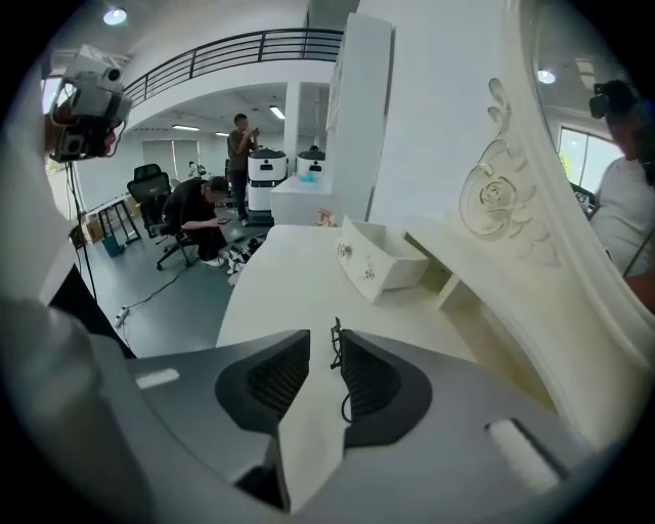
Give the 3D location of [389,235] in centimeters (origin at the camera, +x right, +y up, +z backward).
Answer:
(13.9, 5.0, -33.1)

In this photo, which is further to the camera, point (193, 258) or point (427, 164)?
point (193, 258)

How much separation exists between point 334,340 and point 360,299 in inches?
3.19

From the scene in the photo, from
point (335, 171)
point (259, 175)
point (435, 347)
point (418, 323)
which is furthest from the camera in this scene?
point (259, 175)

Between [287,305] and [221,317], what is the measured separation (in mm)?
1124

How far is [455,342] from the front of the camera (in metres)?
0.167

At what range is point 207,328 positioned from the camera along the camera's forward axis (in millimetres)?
891

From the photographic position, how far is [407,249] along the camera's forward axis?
0.905 ft

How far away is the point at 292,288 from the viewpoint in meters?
0.241

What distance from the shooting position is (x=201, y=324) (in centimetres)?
89.7

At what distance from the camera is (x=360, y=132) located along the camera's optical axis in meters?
0.706

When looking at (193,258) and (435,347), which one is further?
(193,258)

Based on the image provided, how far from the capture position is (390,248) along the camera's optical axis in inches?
12.82

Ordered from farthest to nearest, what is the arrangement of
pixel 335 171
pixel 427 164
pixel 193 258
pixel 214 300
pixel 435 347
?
pixel 193 258
pixel 214 300
pixel 335 171
pixel 427 164
pixel 435 347

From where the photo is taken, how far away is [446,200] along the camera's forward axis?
344mm

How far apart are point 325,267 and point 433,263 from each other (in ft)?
0.826

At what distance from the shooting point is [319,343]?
169mm

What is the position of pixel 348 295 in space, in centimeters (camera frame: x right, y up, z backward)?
(3.3, -5.8, -23.6)

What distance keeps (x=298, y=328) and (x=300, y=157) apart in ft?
7.895

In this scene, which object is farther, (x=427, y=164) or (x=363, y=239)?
(x=427, y=164)

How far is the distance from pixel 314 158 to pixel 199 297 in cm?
216.5

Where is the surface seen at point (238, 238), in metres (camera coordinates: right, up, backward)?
(-1.191, 0.261, -1.917)

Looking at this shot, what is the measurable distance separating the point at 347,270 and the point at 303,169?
7.321ft
